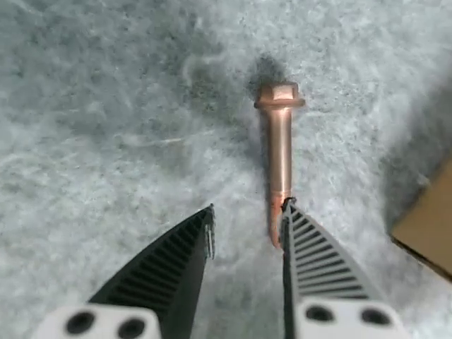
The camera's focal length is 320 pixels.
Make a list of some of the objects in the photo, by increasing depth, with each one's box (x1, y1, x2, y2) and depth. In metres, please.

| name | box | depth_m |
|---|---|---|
| copper bolt | [254, 83, 305, 249] | 0.127 |
| brown cardboard box | [391, 160, 452, 282] | 0.149 |

